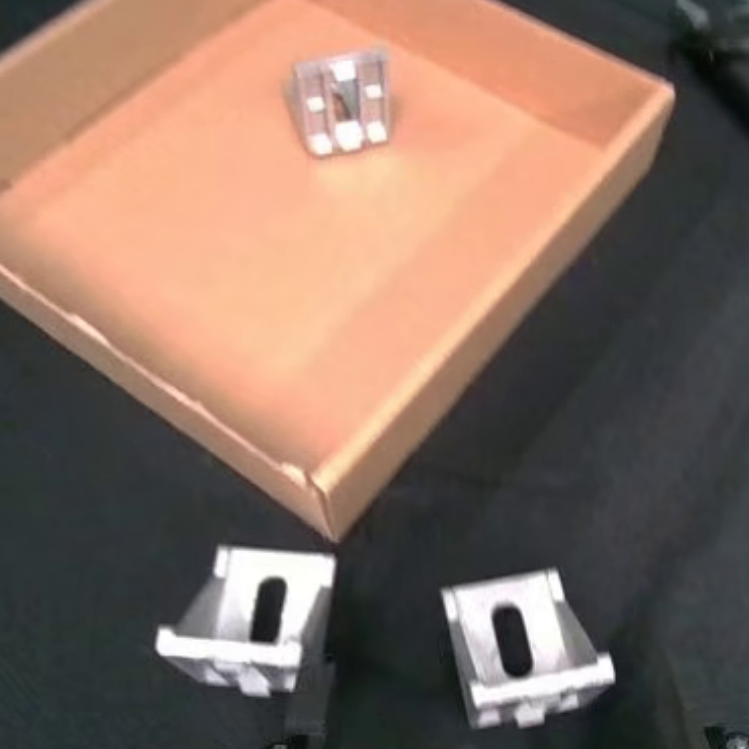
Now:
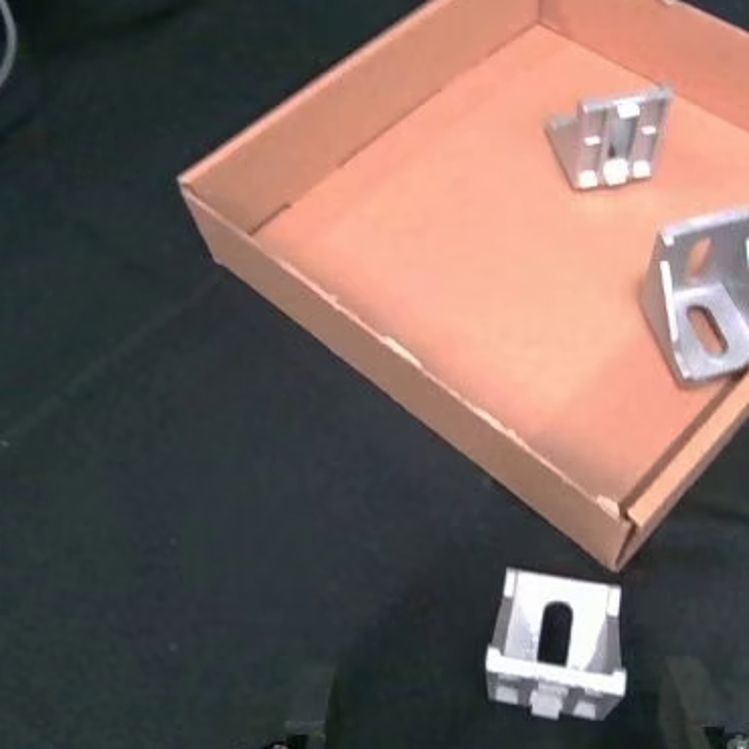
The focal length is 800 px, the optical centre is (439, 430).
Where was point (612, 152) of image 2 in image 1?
[345, 117]
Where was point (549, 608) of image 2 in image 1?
[264, 584]
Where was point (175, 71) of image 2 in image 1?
out of view
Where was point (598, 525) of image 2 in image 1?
[296, 494]
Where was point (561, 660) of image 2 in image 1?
[276, 635]
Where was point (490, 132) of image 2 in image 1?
[229, 100]
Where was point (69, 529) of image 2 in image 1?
out of view
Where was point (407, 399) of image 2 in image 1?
[120, 380]
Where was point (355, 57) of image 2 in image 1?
[62, 22]
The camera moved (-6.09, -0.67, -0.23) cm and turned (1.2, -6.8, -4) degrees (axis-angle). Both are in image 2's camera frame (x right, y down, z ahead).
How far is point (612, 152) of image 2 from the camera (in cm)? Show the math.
In image 1: (345, 117)
Lens distortion: small
Without the rotation = (345, 117) rotated by (-1.2, 6.8, 4) degrees = (462, 135)
Shift in x = 462 − 612 = -150 px
Pixels from centre = 462 − 439 = 23 px
Depth = (focal length × move right − pixels from centre × move ahead) / shift = (800 × (-6.09) − 23 × (-0.23)) / (-150) = (-4872 − (-5.29)) / (-150) = -4866.71 / (-150) = 32.4 cm
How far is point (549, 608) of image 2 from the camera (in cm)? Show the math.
In image 1: (264, 584)
Lens distortion: small
Without the rotation = (264, 584) rotated by (-1.2, 6.8, 4) degrees = (350, 589)
Shift in x = 350 − 549 = -199 px
Pixels from centre = 350 − 439 = -89 px
Depth = (focal length × move right − pixels from centre × move ahead) / shift = (800 × (-6.09) − (-89) × (-0.23)) / (-199) = (-4872 − 20.47) / (-199) = -4892.47 / (-199) = 24.6 cm
